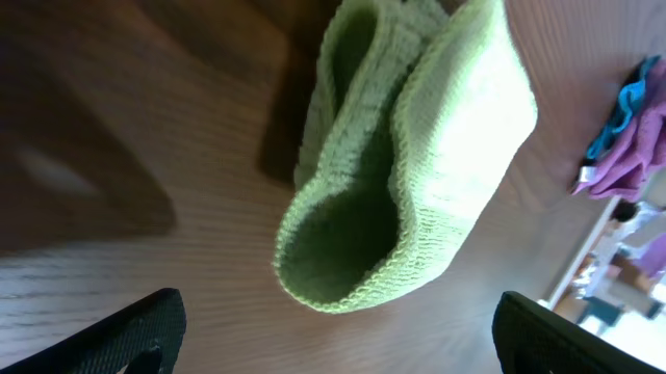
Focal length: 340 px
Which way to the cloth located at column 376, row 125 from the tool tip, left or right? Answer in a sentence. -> From the hand's current position, the cloth located at column 376, row 125 is to the right.
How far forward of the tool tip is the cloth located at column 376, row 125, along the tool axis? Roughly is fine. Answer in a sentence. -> The remaining forward travel before the fingers are even with the cloth located at column 376, row 125 is 1 inch.
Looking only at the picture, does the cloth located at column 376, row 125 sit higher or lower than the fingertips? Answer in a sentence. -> The cloth located at column 376, row 125 is higher in the picture.
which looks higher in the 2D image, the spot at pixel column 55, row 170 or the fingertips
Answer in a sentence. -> In the 2D image, the spot at pixel column 55, row 170 appears higher than the fingertips.
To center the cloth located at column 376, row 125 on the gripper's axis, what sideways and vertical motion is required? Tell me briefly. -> Shift 0.5 inches right and 1.8 inches up.
